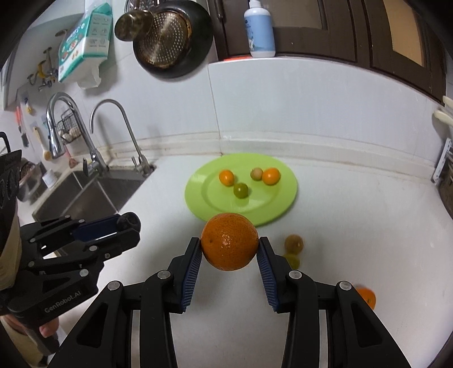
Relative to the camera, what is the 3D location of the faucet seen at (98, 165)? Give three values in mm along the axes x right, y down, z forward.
-508, -114, 534
